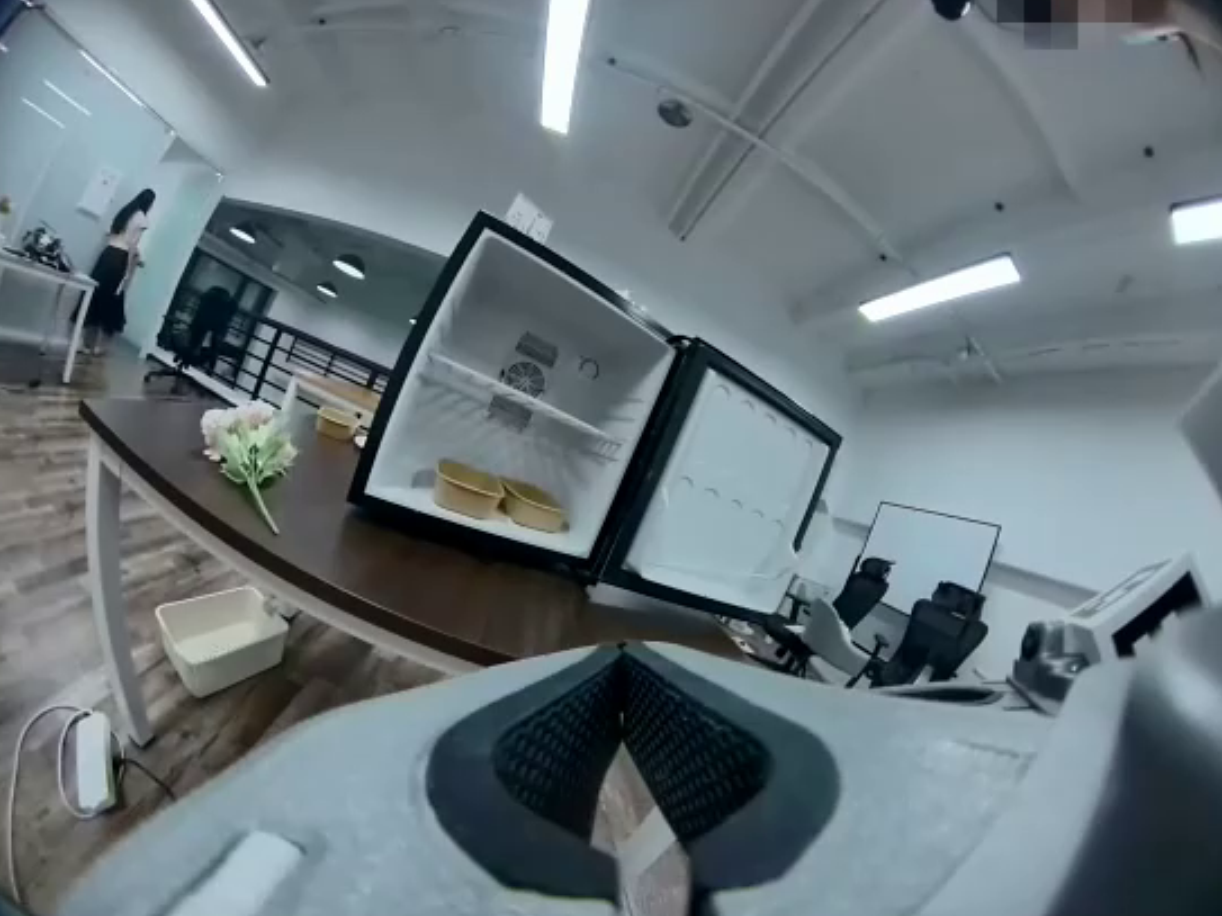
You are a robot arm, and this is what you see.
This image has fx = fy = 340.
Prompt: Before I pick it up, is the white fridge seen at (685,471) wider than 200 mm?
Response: yep

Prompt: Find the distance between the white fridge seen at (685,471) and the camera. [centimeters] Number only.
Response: 59.4

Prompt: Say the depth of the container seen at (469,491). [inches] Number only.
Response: 19.6

